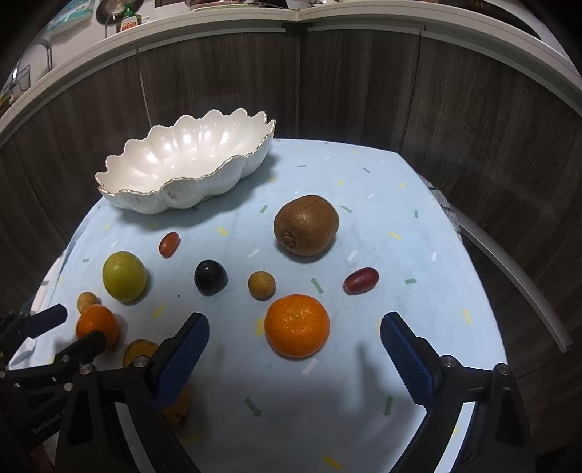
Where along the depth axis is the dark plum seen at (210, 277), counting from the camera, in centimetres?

Close to 17.5 centimetres.

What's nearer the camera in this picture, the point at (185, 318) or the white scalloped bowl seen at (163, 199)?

The point at (185, 318) is closest.

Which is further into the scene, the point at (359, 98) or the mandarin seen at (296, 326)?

It would be the point at (359, 98).

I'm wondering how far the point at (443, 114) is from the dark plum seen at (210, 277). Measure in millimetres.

approx 437 millimetres

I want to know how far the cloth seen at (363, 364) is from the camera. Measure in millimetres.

144 millimetres, roughly.

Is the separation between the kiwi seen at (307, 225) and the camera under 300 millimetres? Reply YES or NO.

YES

